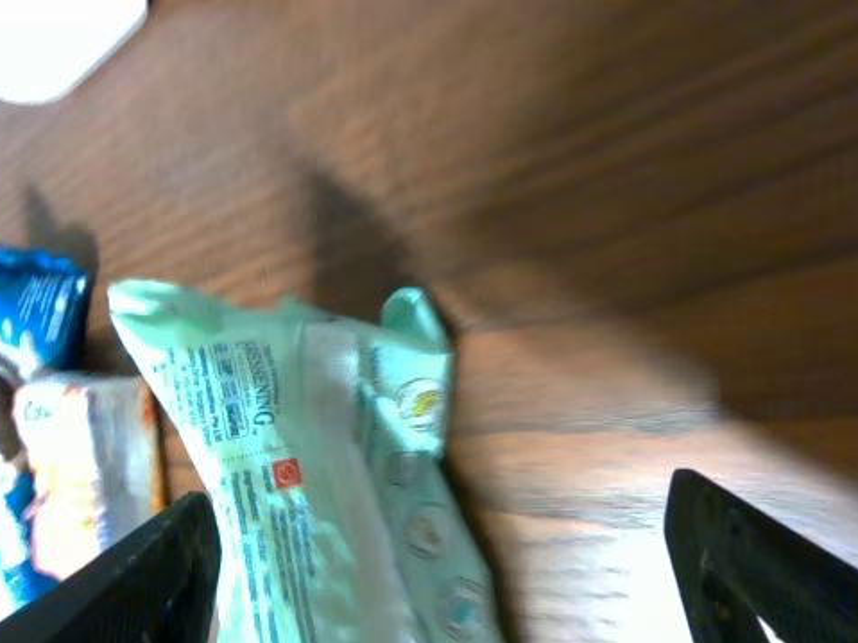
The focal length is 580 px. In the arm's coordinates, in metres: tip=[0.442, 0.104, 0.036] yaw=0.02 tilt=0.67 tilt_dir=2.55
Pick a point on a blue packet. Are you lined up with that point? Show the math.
Blue packet: pixel (20, 296)
Where the gripper would land if lowered vertically: (538, 459)
Gap right in the picture: about -0.195 m
Gap up in the picture: about 0.035 m
Picture right, in the arm's axes = (cos(yaw), sin(yaw)) = (cos(0.02), sin(0.02)) = (1.000, 0.020)
Picture up, in the arm's axes = (-sin(yaw), cos(yaw)) = (-0.020, 1.000)
Move = gap right * picture right + gap up * picture up = -0.195 * (1.000, 0.020) + 0.035 * (-0.020, 1.000) = (-0.196, 0.031) m
Goal = tip + move = (0.442, 0.104) + (-0.196, 0.031) = (0.246, 0.135) m
Length of the move = sqrt((-0.196)^2 + 0.031^2) = 0.198 m
Lined up (within 0.02 m)? 0.198 >= 0.02, so no
